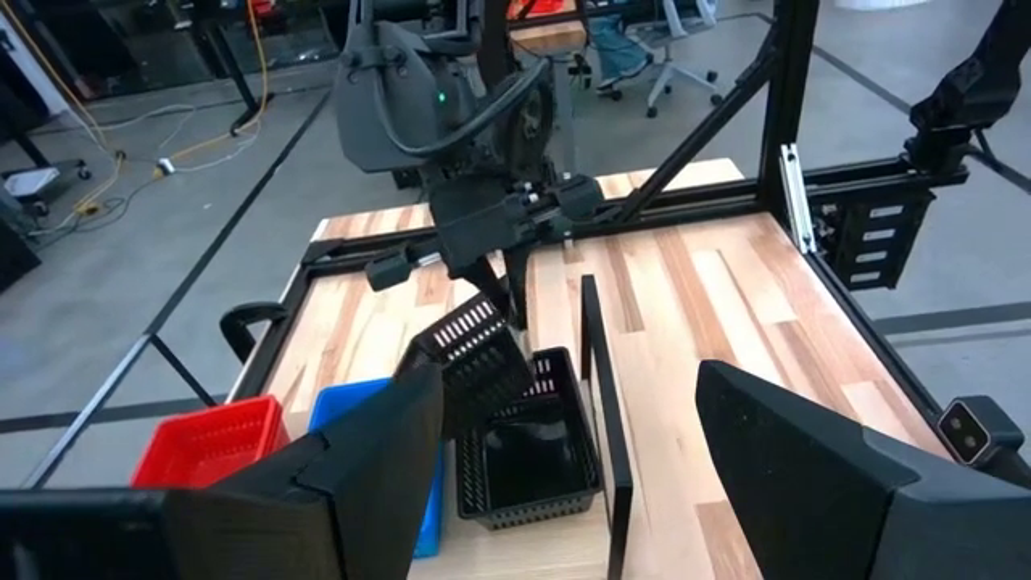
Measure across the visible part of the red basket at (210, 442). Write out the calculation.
Physical span ~ 12.7 cm
Edges: (140, 463), (283, 430)
Span in pixels = sqrt((283 - 140)**2 + (463 - 430)**2) = 147 px
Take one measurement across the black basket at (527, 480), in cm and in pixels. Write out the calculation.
Physical span ~ 11.9 cm
Edges: (457, 453), (586, 426)
Span in pixels = sqrt((586 - 457)**2 + (453 - 426)**2) = 132 px
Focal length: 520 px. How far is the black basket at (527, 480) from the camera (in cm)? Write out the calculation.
Distance = focal length * physical span / span in pixels = 520 * 11.9 / 132 = 46.9 cm
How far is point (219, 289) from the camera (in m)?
2.414
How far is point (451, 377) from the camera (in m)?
0.412
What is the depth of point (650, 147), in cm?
273.3
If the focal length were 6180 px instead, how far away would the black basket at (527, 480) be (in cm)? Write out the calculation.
Distance = focal length * physical span / span in pixels = 6180 * 11.9 / 132 = 557.1 cm
